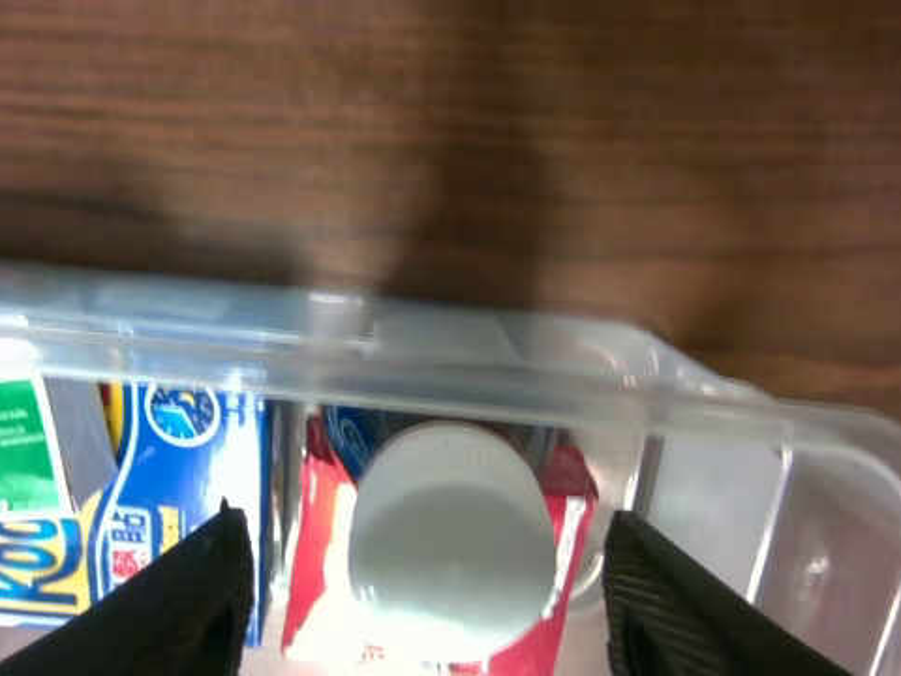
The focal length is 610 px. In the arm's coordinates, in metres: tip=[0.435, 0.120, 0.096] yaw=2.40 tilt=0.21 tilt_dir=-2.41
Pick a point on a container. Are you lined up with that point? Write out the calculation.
Container: at (92, 325)
Spot straight below the gripper: (422, 369)
Offset right in the image ≈ -0.090 m
Offset up in the image ≈ 0.022 m
Image right, in the arm's axes = (cos(yaw), sin(yaw)) = (cos(2.40), sin(2.40)) = (-0.737, 0.675)
Image up, in the arm's axes = (-sin(yaw), cos(yaw)) = (-0.675, -0.737)
Move = offset right × image right + offset up × image up = -0.090 × (-0.737, 0.675) + 0.022 × (-0.675, -0.737) = (0.051, -0.077) m
Goal = tip + move = (0.435, 0.120) + (0.051, -0.077) = (0.486, 0.043) m
Distance to move = √(0.051² + (-0.077)²) = 0.092 m
Lined up (within 0.02 m)? 0.092 ≥ 0.02, so no
